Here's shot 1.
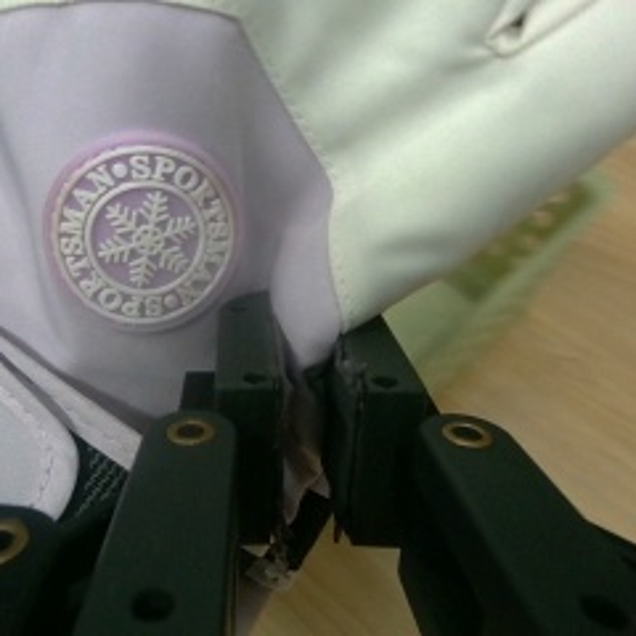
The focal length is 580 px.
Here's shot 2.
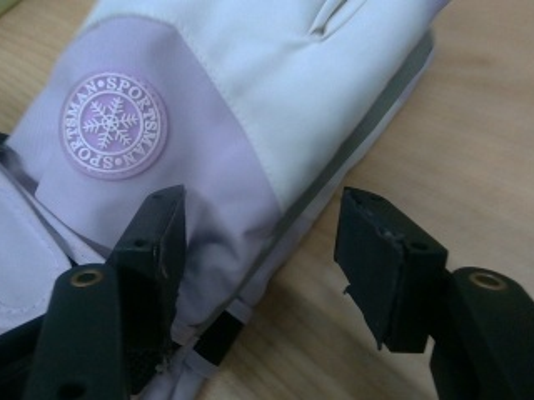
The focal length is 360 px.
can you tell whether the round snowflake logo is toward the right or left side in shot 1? left
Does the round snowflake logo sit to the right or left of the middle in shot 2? left
